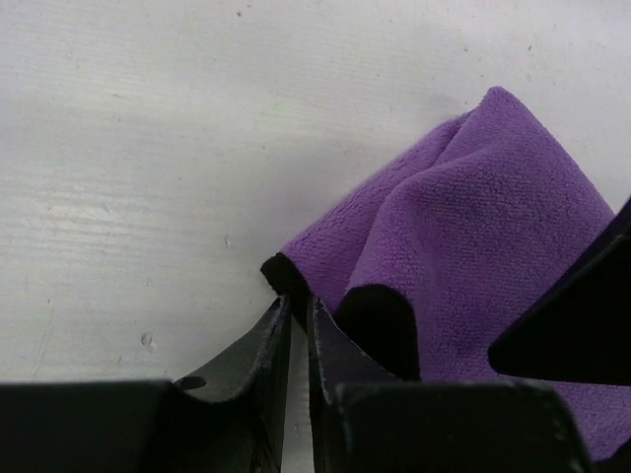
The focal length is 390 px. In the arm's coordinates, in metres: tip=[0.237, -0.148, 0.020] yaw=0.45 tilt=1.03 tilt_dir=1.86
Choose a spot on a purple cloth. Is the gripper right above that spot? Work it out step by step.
Purple cloth: at (473, 236)
Where the gripper would land: (298, 303)
Offset right in the image ≈ 0.071 m
Offset up in the image ≈ 0.027 m
Image right, in the arm's axes = (cos(yaw), sin(yaw)) = (cos(0.45), sin(0.45)) = (0.900, 0.435)
Image up, in the arm's axes = (-sin(yaw), cos(yaw)) = (-0.435, 0.900)
Move = offset right * image right + offset up * image up = 0.071 * (0.900, 0.435) + 0.027 * (-0.435, 0.900) = (0.052, 0.055) m
New position = tip + move = (0.237, -0.148) + (0.052, 0.055) = (0.289, -0.093) m
Distance to move = sqrt(0.052^2 + 0.055^2) = 0.076 m
Lined up (within 0.02 m)? 0.076 >= 0.02, so no
